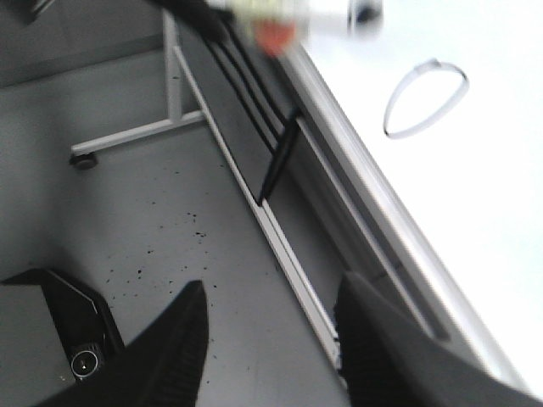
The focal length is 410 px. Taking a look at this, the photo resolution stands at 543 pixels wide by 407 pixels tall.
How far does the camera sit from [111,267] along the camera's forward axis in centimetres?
106.2

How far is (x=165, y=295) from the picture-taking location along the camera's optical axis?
1057mm

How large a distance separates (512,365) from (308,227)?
892 millimetres

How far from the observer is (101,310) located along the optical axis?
37.25 inches

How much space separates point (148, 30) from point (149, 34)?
0.059 ft

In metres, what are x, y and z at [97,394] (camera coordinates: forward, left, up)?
(0.064, 0.027, -0.031)

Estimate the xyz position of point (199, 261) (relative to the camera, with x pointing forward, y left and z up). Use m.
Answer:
(1.110, 0.201, -0.179)

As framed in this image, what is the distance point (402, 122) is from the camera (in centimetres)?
33.6

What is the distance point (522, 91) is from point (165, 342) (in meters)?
0.289

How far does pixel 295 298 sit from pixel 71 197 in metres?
0.657

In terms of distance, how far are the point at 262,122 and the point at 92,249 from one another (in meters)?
0.708

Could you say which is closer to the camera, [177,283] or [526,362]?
[526,362]

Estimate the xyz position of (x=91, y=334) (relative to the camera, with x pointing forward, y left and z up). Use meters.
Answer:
(0.881, 0.386, -0.294)

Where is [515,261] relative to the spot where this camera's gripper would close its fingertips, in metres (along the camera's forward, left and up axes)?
(0.172, -0.165, -0.014)

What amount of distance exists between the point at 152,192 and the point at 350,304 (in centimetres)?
112.8

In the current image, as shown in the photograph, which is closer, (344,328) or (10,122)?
(344,328)

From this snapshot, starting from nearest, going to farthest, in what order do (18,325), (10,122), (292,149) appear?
(292,149) → (18,325) → (10,122)

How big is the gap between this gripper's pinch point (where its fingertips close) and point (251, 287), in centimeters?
101.2

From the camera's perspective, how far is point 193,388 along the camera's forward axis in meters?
0.094

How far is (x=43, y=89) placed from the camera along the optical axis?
4.061ft

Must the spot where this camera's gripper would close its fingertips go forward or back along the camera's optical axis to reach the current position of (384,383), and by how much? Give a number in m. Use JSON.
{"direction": "back", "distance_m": 0.040}

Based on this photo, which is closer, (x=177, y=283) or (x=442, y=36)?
(x=442, y=36)

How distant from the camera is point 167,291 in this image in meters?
1.062

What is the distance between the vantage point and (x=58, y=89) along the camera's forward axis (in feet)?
4.090

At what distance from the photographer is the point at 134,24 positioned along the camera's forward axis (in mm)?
1208

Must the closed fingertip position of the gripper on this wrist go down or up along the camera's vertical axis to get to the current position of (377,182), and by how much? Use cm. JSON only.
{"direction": "up", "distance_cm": 4.2}

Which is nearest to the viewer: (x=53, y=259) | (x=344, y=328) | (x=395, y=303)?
(x=344, y=328)
